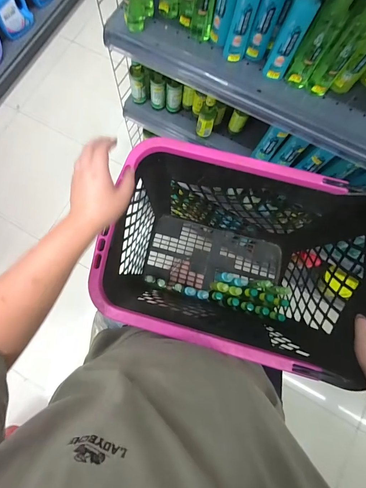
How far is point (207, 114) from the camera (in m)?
0.632
